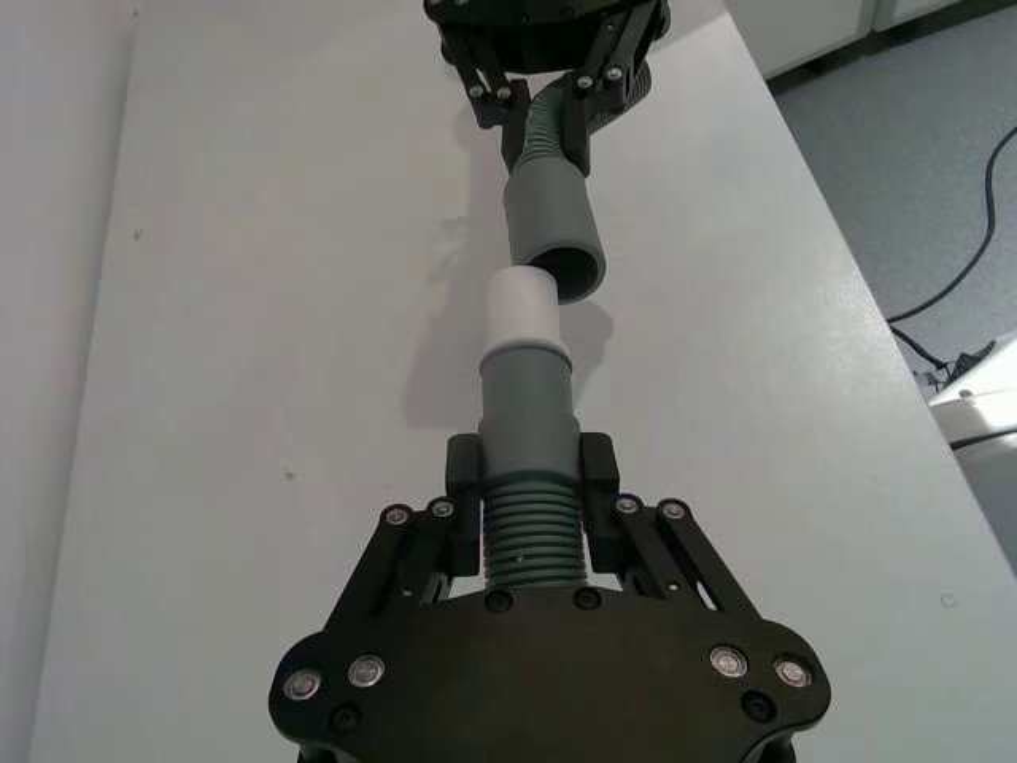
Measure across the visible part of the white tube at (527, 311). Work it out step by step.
Actual span: about 2.0 cm
Opposite edges: (489, 311), (559, 312)
Span in the image = sqrt((559 - 489)^2 + (312 - 311)^2) = 70 px
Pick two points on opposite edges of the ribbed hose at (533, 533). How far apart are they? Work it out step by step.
Actual span: about 2.3 cm
Opposite edges: (483, 535), (580, 532)
Span in the image = sqrt((580 - 483)^2 + (535 - 532)^2) = 97 px
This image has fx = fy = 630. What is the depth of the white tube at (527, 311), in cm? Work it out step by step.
Depth = focal length * actual span / span in the image = 630 * 2.0 / 70 = 18.0 cm
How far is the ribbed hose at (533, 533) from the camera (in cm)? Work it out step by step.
Depth = focal length * actual span / span in the image = 630 * 2.3 / 97 = 14.9 cm
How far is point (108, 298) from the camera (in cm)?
45.7
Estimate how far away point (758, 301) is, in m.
0.319
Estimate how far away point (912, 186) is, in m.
1.208
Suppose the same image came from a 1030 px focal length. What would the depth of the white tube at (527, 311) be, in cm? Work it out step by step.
Depth = focal length * actual span / span in the image = 1030 * 2.0 / 70 = 29.4 cm
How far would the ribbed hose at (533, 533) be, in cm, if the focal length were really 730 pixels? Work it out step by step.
Depth = focal length * actual span / span in the image = 730 * 2.3 / 97 = 17.3 cm
